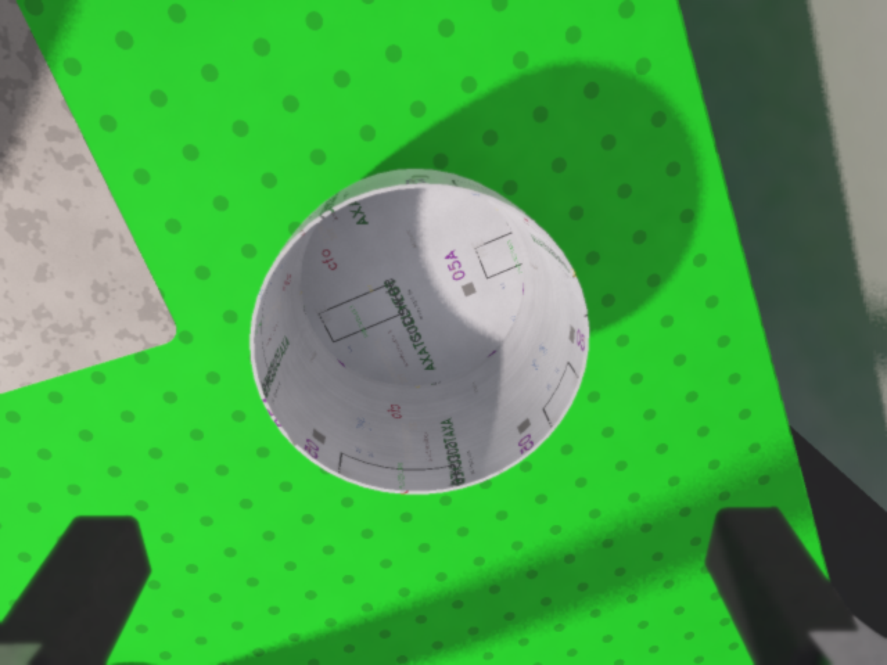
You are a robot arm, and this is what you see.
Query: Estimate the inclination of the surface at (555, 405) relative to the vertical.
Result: Approx. 1 deg
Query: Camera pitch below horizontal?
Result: Approx. 67 deg
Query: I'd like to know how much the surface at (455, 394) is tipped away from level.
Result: Approx. 80 deg
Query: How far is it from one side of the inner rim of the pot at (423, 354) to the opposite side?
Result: Approx. 12.3cm
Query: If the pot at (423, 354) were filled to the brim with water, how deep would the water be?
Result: Approx. 7.9cm
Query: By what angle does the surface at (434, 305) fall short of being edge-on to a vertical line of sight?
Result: Approx. 90 deg
